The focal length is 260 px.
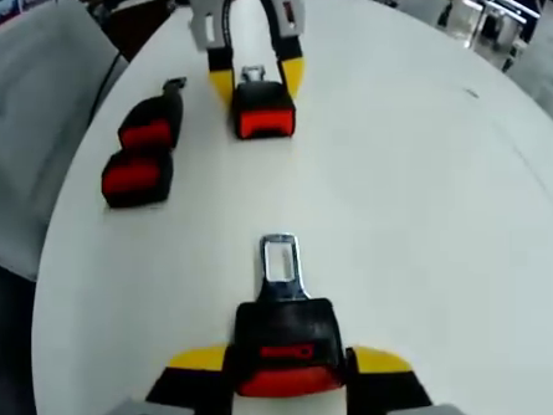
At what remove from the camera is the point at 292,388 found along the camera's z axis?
0.09 m

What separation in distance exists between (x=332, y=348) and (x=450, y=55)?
846 mm

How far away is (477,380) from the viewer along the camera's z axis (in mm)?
104

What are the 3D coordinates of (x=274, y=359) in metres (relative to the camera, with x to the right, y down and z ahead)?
(-0.001, 0.064, 0.097)

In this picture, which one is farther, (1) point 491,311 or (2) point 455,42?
(2) point 455,42

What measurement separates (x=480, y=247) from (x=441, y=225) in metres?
0.04

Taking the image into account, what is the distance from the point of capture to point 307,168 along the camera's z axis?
204 mm

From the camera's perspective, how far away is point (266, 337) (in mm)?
105

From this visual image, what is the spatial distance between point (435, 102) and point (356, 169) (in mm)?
228

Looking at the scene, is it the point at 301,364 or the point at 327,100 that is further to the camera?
the point at 327,100

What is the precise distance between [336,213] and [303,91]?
0.17 metres

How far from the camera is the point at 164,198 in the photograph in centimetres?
17.4

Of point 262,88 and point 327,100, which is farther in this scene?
point 327,100

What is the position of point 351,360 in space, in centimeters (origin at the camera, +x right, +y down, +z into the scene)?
(3.0, 6.1, 8.9)

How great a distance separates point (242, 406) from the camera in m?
0.10

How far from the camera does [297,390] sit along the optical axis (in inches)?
3.69

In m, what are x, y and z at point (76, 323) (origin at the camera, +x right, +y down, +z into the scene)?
(-0.131, 0.071, 0.121)

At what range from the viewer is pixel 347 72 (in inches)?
12.99

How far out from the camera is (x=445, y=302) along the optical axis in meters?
0.14

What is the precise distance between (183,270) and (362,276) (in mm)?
109

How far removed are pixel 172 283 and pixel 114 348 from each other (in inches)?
2.19

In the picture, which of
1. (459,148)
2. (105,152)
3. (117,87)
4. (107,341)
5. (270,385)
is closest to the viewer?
(270,385)

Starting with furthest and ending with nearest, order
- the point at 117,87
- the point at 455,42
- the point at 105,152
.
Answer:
the point at 455,42 → the point at 117,87 → the point at 105,152
